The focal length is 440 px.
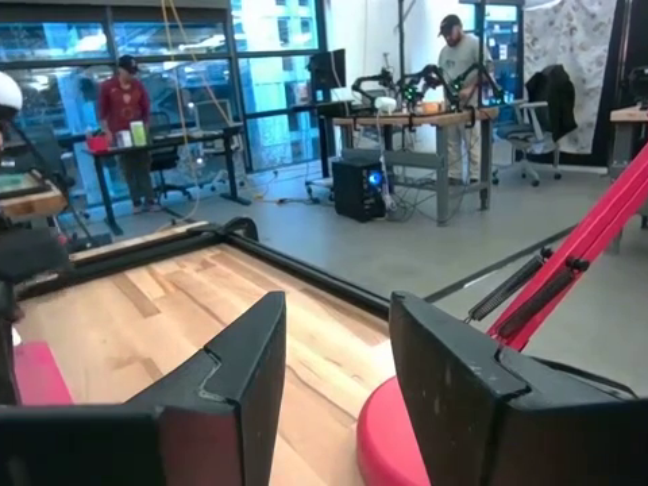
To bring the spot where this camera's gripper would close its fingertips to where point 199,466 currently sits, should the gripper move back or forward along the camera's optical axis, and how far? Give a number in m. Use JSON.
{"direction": "back", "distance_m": 0.068}

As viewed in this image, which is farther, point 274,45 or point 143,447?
point 274,45

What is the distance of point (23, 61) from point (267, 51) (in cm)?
228.6

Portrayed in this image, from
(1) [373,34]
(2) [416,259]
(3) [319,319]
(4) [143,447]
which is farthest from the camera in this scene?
(1) [373,34]

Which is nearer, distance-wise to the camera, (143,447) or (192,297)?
(143,447)

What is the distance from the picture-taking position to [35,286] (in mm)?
675

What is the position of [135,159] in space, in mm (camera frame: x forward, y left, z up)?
(3956, 1734, 764)

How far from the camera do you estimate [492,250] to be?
8.969 ft

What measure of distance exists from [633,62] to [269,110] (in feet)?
10.84

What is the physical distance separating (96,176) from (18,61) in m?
1.21

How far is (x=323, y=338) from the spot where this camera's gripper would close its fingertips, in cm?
37.5

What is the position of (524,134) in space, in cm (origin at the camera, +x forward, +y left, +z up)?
(411.5, -184.6, 100.2)

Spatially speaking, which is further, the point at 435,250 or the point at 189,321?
the point at 435,250

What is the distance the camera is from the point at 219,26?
14.265ft

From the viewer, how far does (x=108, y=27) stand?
3978mm

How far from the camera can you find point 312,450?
12.76 inches

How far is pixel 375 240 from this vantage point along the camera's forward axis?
10.097 feet

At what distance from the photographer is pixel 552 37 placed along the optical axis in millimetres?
3984

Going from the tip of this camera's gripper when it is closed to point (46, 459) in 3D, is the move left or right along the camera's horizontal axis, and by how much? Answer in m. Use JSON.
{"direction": "left", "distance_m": 0.028}

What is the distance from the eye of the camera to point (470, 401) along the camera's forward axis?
0.07 meters

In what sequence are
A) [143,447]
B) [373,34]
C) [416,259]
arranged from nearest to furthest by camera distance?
[143,447], [416,259], [373,34]

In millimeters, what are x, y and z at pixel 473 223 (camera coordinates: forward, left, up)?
(3253, -1086, 143)

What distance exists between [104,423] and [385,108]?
357.2cm

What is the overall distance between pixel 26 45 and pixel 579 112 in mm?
4986

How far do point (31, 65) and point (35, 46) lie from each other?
17.2 centimetres

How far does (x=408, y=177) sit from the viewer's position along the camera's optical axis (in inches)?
161.52

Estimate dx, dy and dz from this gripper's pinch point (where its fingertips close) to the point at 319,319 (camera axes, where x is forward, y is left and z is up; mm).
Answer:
(408, 12, -71)
